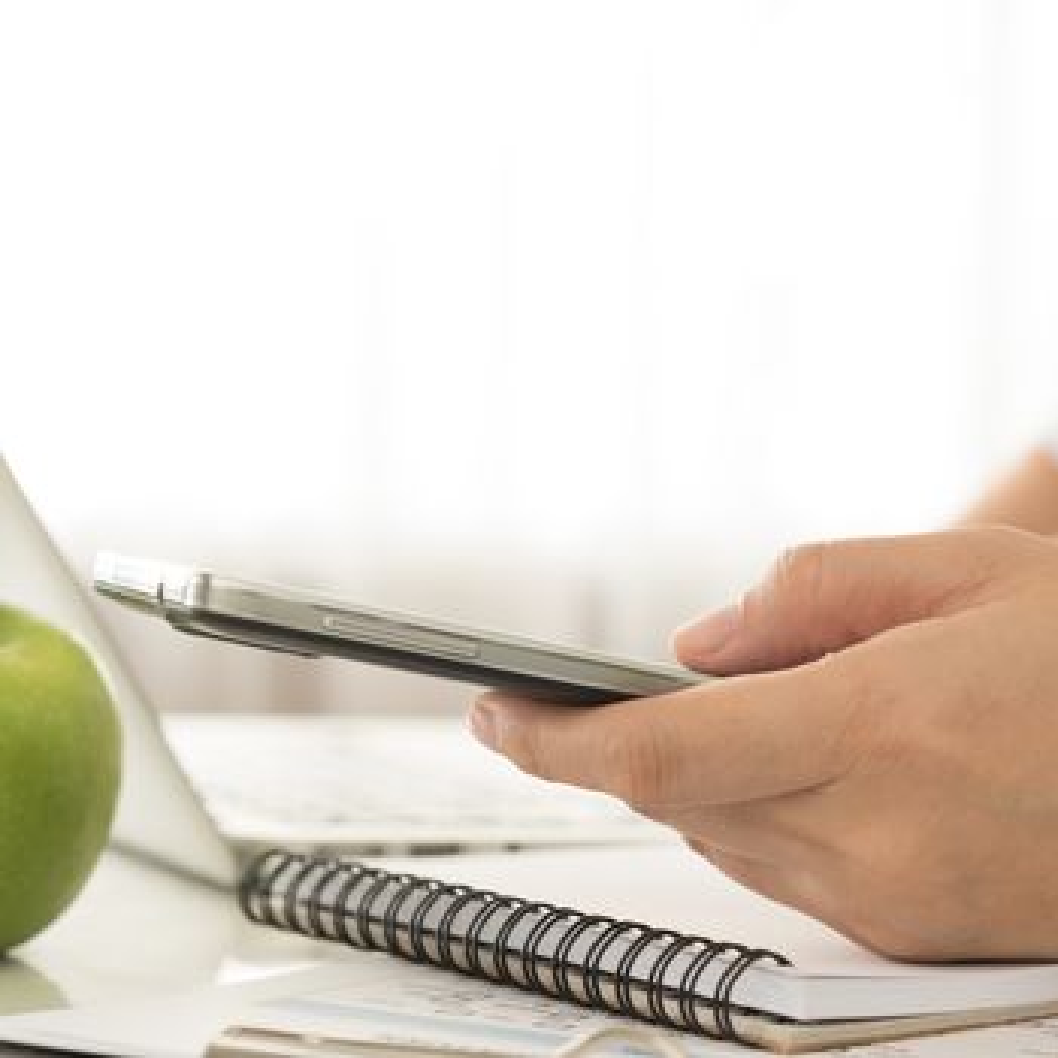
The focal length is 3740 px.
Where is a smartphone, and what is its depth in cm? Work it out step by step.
Pixel: (376, 633)
Opposite edges: (92, 578), (702, 681)
Apparent size = sqrt((702 - 92)^2 + (681 - 578)^2) = 619 px
Physical size ≈ 11.5 cm
Distance from the camera = focal length * physical size / apparent size = 3740 * 11.5 / 619 = 69.5 cm
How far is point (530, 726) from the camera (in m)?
0.716
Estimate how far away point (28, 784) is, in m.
0.755
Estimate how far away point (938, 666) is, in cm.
70.9
